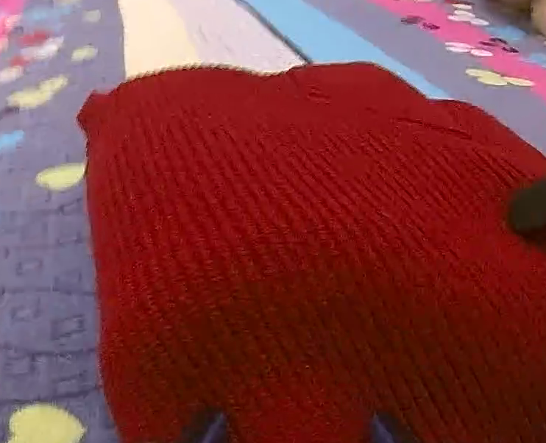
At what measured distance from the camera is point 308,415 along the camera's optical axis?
0.458 ft

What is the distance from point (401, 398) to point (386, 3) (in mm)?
880

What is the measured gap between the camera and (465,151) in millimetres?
207

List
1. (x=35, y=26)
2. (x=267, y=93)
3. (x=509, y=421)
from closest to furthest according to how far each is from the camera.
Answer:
(x=509, y=421), (x=267, y=93), (x=35, y=26)

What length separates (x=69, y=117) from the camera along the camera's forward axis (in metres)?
0.50

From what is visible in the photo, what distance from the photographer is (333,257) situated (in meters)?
0.16

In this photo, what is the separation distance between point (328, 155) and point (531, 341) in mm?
100

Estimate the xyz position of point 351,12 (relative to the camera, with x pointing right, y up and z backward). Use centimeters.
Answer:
(11.9, 33.4, -82.2)

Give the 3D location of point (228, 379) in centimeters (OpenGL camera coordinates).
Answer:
(-1.2, -4.3, -14.4)

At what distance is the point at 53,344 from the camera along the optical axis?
0.844 ft

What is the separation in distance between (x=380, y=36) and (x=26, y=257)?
1.834ft

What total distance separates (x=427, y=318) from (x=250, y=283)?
52mm

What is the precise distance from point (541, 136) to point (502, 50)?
309 millimetres

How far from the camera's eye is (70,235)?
1.106ft

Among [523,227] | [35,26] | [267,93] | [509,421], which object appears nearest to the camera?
[509,421]

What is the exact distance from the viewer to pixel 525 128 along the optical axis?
469mm

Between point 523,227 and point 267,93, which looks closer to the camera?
point 523,227

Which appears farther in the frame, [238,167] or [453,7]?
[453,7]

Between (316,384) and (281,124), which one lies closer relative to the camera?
(316,384)

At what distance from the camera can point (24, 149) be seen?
1.487 feet

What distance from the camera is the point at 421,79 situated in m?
0.56

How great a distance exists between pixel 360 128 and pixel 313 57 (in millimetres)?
422

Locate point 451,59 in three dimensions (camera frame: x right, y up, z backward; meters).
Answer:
(0.217, 0.207, -0.638)
